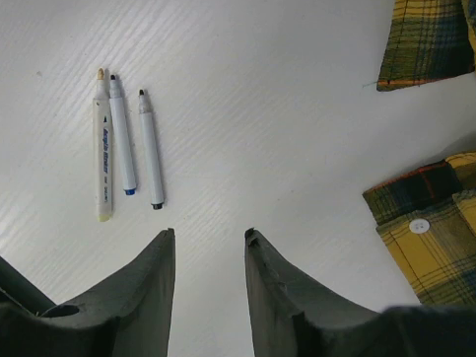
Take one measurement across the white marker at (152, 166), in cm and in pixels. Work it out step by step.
Physical span ≈ 8.6 cm
Edges: (142, 89), (158, 209)
Apparent span = √((158 - 142)² + (209 - 89)²) = 121 px
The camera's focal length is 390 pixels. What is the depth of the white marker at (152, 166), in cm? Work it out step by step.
Depth = focal length · physical span / apparent span = 390 · 8.6 / 121 = 27.7 cm
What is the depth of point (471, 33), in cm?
20.3
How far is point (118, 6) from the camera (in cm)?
25.4
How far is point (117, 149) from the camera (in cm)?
28.6
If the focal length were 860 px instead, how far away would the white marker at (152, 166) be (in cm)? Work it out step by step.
Depth = focal length · physical span / apparent span = 860 · 8.6 / 121 = 61.1 cm
